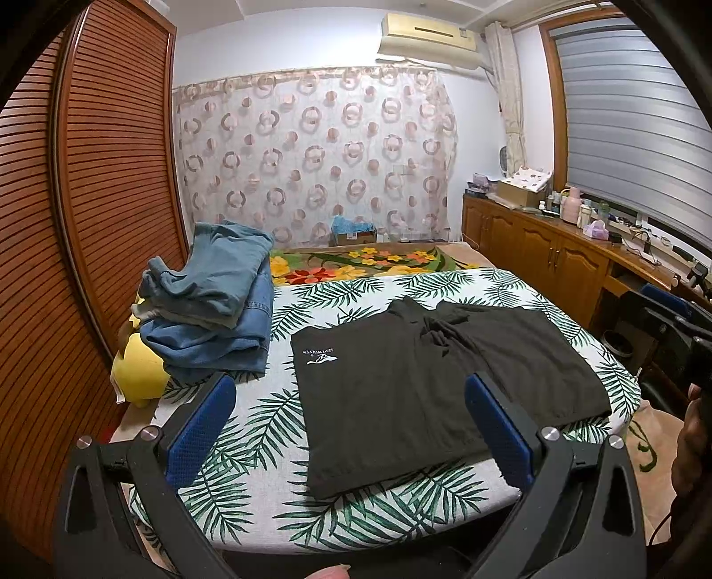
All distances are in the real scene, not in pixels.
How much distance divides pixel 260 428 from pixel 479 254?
1.510 meters

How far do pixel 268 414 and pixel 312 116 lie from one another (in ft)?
6.880

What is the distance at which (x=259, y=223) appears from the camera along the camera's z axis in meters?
2.048

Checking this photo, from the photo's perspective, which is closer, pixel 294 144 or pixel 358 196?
pixel 294 144

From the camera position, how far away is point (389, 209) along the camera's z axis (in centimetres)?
212.9

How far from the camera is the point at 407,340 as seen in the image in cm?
36.7

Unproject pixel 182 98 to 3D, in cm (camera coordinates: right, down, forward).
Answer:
(-133.3, -160.2, 143.7)

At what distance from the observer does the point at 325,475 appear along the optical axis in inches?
7.96

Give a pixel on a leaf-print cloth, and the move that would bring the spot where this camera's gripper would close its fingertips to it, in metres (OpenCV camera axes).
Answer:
(267, 428), offset (-0.085, 0.099, 0.126)

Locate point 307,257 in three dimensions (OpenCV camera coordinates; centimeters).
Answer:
(-22.1, -22.4, 143.4)

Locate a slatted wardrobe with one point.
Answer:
(89, 178)

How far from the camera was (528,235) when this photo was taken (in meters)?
1.452

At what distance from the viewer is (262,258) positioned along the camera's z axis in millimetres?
389

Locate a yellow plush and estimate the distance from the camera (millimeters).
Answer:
(138, 370), 436 millimeters

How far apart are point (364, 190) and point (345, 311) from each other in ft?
5.977

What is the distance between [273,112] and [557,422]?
2.260 m

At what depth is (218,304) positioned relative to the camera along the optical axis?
0.281m

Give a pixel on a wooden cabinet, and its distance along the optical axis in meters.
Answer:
(560, 255), 1.199 meters

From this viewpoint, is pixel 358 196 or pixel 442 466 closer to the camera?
pixel 442 466

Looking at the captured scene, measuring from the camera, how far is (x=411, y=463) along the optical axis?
0.210 m

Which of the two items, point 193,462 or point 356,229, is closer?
point 193,462
